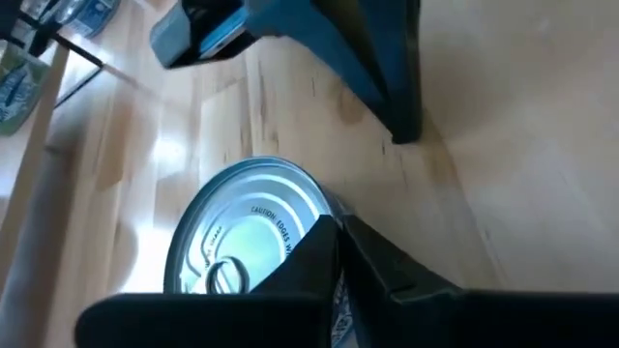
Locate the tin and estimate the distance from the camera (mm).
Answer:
(247, 237), 129 mm

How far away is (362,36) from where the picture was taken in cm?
12.4

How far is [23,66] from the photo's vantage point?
0.922ft

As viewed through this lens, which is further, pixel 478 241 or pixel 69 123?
pixel 69 123

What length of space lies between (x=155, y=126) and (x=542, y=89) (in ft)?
0.83

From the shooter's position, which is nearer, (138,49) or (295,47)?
(295,47)

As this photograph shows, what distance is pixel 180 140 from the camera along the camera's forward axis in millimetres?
227

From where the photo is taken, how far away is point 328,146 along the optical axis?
0.16 meters

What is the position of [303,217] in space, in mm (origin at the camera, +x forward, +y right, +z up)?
(119, -3, -15)

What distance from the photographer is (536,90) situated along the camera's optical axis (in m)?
0.12

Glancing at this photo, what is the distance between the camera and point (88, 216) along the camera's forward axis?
258mm

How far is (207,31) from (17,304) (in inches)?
11.45

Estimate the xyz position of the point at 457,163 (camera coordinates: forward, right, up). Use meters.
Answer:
(0.124, 0.058, 0.005)

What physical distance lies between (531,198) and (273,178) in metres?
0.10

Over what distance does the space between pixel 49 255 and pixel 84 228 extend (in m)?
0.05

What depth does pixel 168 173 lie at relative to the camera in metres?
0.22

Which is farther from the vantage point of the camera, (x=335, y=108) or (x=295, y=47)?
(x=295, y=47)

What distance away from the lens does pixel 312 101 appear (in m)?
0.17
